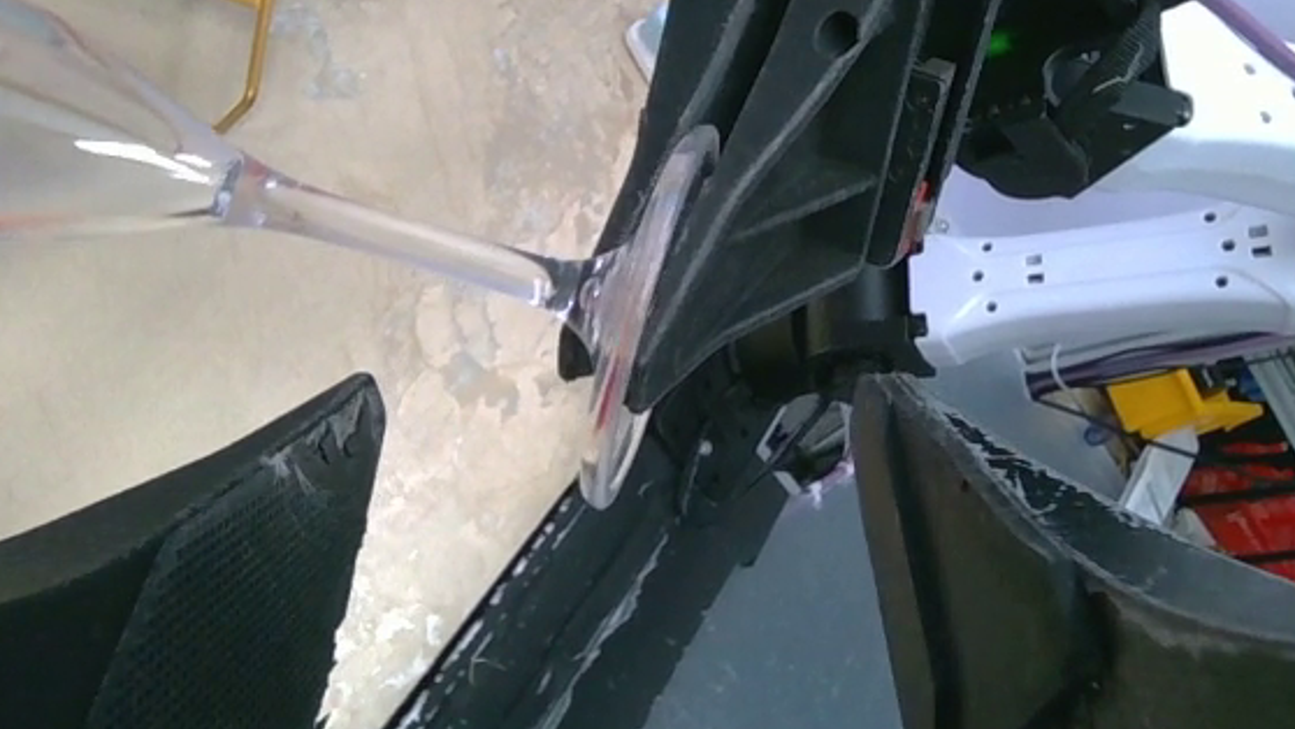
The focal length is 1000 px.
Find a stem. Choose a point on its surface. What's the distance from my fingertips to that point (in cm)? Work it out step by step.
Where the fingertips would meet: pixel (637, 394), depth: about 14.8 cm
Stem: pixel (268, 203), depth: about 18.3 cm
Forward = object depth - fingertip depth = 18.3 - 14.8 = 3.5 cm
Right of the fingertips: about -7.0 cm
Down from the fingertips: about -2.9 cm
Distance = sqrt(forward^2 + right^2 + down^2) = sqrt(3.5^2 + (-7.0)^2 + (-2.9)^2) = 8.3 cm
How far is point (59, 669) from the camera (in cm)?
7.0
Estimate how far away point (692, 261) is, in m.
0.188
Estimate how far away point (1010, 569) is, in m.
0.093
